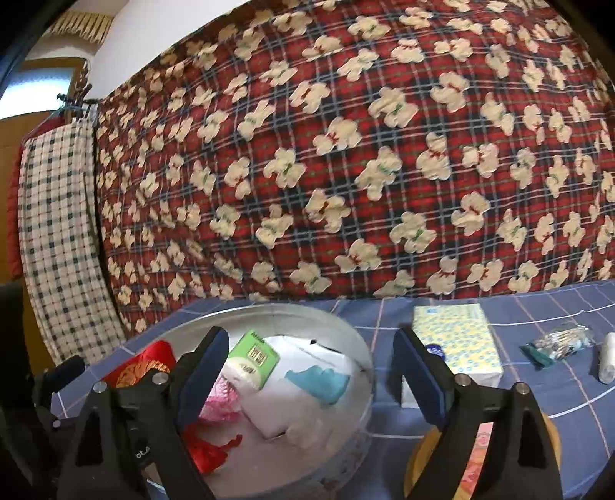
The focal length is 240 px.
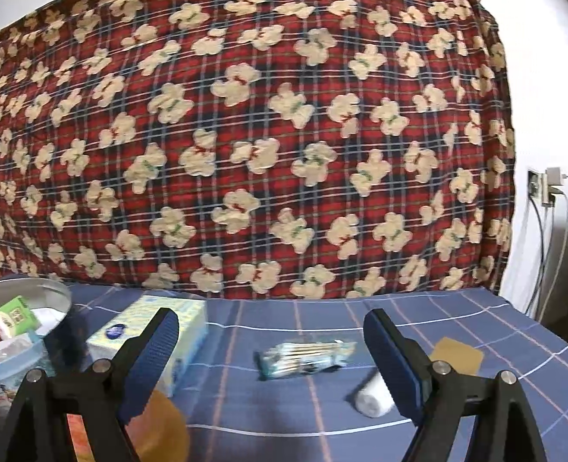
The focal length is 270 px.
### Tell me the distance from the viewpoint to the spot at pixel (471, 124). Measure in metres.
The image puts the spot at pixel (471, 124) at a depth of 0.435 metres.

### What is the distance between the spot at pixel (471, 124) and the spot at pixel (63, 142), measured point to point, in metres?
The distance separating the spot at pixel (471, 124) and the spot at pixel (63, 142) is roughly 0.830 metres.

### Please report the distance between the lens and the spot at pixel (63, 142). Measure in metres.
The spot at pixel (63, 142) has a depth from the camera of 0.351 metres.

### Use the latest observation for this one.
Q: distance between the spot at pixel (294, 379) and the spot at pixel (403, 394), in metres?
The 3D distance between the spot at pixel (294, 379) and the spot at pixel (403, 394) comes to 0.209 metres.

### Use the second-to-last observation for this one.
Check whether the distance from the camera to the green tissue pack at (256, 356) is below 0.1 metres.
no

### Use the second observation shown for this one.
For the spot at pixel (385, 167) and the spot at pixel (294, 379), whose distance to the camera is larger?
Between the spot at pixel (385, 167) and the spot at pixel (294, 379), the more distant from the lens is the spot at pixel (385, 167).

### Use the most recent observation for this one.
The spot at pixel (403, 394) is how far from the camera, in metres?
The spot at pixel (403, 394) has a depth from the camera of 0.068 metres.

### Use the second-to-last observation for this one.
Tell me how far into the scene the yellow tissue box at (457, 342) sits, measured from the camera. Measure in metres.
The yellow tissue box at (457, 342) has a depth from the camera of 0.184 metres.

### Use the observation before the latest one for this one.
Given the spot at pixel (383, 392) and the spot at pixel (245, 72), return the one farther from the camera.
Comparing how far the spot at pixel (383, 392) and the spot at pixel (245, 72) are from the camera, the farther is the spot at pixel (245, 72).

